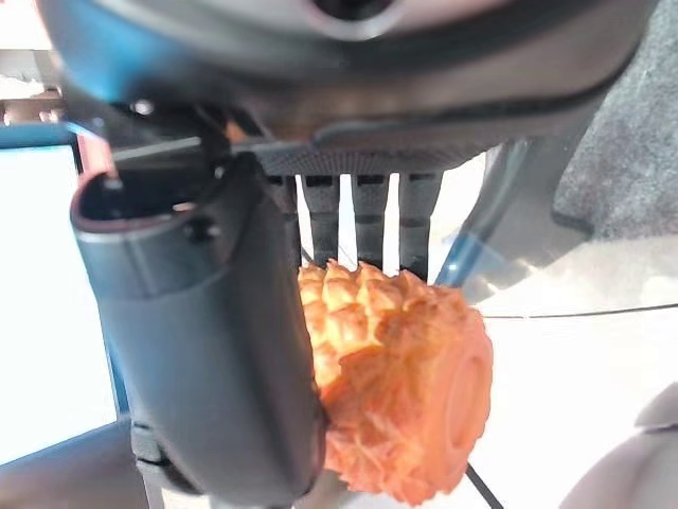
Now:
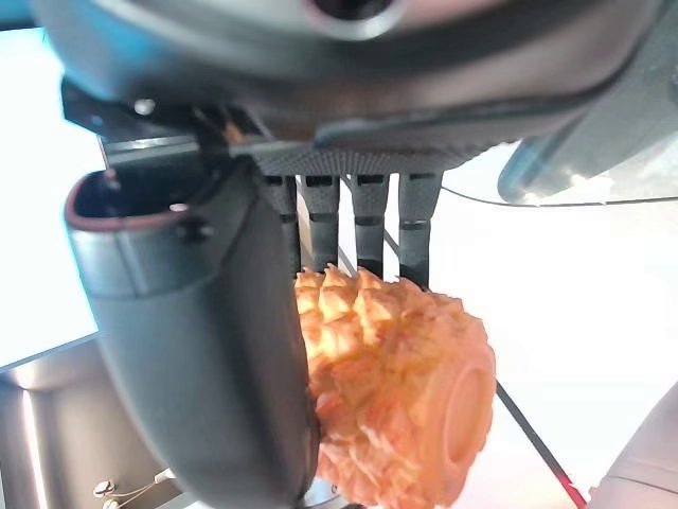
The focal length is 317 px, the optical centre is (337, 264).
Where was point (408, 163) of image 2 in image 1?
on the gripper
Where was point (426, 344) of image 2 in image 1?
moved
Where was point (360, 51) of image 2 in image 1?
on the gripper
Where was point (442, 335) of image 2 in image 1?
moved
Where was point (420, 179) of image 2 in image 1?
on the gripper
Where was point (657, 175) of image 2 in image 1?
[534, 301]
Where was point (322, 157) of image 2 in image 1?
on the gripper
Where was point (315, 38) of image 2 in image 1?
on the gripper
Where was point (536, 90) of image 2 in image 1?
on the gripper
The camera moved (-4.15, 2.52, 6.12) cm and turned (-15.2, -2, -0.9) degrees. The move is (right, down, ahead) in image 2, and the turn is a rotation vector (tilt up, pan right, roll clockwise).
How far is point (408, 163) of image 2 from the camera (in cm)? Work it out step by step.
Match in image 1: it moves with the camera, so can't triangulate
Depth by eye: about 8.5 cm
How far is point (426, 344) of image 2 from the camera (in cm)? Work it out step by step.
Match in image 1: it moved, so can't triangulate
Depth by eye: about 10.6 cm
